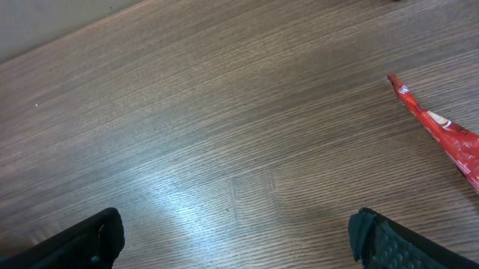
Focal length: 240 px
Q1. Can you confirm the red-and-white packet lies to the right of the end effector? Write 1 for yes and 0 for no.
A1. 1

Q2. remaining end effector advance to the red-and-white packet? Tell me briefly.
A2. Estimated 8.0 centimeters.

